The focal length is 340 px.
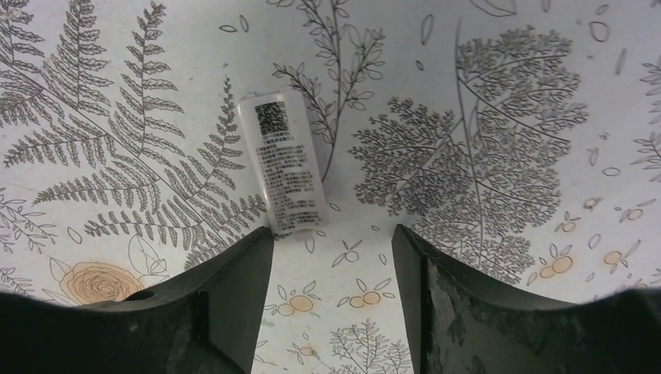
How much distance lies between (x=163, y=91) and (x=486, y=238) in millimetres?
147

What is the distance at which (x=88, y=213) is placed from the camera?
0.472 ft

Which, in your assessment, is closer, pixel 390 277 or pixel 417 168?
pixel 417 168

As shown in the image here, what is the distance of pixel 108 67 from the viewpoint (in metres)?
0.11

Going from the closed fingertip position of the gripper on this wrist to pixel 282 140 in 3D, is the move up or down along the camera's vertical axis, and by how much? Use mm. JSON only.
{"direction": "up", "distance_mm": 37}

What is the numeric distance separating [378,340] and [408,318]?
8.2 centimetres

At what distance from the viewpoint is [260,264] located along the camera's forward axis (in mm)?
126

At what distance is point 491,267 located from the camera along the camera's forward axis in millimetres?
166

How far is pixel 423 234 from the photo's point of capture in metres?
0.15

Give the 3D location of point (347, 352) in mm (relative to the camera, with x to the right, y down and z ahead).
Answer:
(8, 97, 201)

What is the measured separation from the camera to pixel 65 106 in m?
0.12

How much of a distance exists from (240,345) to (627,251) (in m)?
0.18

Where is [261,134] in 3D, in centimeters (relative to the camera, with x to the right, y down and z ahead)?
(-2.6, -2.0, 12.2)

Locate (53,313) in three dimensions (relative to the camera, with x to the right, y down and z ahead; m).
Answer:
(-0.032, 0.014, 0.039)

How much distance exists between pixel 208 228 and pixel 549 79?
0.479 feet

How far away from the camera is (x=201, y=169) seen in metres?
0.13

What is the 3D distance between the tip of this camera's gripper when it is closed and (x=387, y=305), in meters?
0.06

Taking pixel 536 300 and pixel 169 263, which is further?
pixel 169 263

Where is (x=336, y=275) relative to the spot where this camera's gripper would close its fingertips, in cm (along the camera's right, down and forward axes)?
(0.2, 2.3, 1.7)

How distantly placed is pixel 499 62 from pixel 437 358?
0.10 m

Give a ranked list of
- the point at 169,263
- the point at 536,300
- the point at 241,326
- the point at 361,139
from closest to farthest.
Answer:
the point at 536,300, the point at 241,326, the point at 361,139, the point at 169,263

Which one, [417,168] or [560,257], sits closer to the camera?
[417,168]

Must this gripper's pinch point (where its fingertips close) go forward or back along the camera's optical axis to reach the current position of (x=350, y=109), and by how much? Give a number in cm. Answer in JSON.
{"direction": "back", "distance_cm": 2.8}

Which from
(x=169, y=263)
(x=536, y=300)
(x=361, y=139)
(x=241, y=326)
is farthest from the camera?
(x=169, y=263)

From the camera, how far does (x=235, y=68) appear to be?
11.3 centimetres

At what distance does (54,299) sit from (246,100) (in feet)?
0.50

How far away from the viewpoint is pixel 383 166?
0.441 feet
